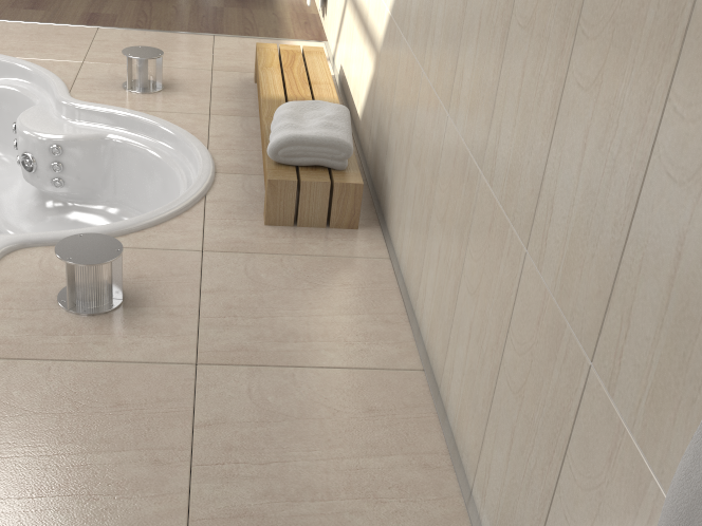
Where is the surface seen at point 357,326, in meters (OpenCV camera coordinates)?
(0.02, 0.15, 2.16)

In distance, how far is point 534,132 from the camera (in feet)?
4.78

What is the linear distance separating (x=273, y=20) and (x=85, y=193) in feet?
5.32

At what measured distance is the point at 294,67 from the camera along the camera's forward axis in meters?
3.38

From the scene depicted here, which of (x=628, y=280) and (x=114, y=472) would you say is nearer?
(x=628, y=280)

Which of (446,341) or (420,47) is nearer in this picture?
(446,341)

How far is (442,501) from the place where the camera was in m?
1.68

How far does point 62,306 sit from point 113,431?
17.9 inches

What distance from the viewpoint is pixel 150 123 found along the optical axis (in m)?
3.11

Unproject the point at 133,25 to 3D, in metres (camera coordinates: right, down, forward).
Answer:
(-0.96, -1.05, 4.13)

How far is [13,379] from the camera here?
6.06ft

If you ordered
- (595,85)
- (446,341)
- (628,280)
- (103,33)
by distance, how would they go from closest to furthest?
(628,280), (595,85), (446,341), (103,33)

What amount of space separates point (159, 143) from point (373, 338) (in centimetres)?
133

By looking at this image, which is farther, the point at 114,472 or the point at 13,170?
the point at 13,170

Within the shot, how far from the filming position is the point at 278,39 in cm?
416

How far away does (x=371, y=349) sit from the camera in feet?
6.85

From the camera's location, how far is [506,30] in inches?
63.7

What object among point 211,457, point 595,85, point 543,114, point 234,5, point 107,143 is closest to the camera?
point 595,85

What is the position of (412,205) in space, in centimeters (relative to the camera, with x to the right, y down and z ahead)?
(15, -14, 230)

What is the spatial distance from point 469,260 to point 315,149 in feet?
2.91

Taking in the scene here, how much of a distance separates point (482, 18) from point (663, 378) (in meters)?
0.95

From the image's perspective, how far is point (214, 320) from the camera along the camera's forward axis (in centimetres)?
212

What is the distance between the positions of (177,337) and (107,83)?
5.55 ft
